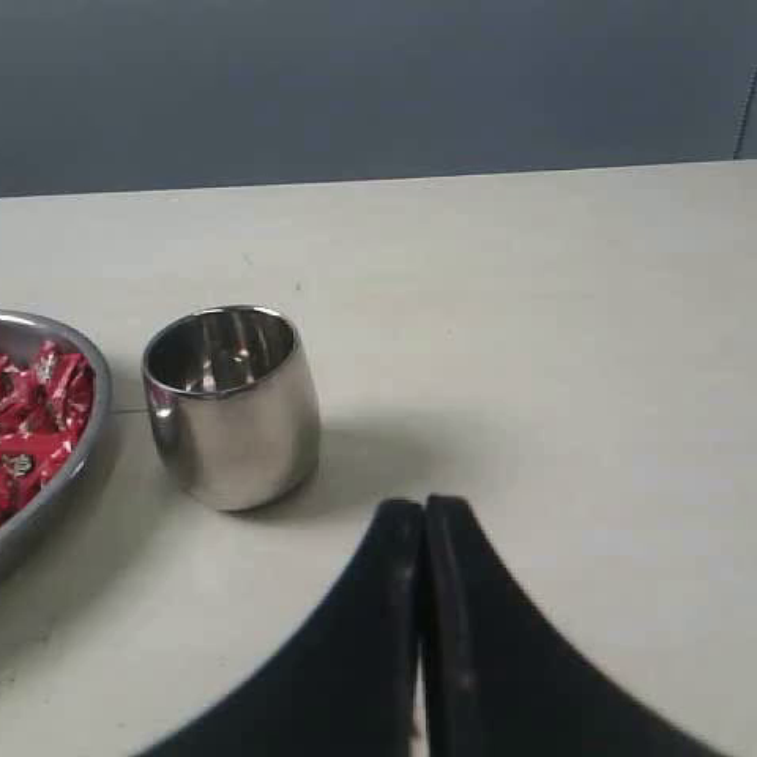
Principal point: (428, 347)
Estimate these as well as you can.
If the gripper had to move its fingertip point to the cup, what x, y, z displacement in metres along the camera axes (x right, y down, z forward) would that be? (-0.079, -0.005, 0.196)
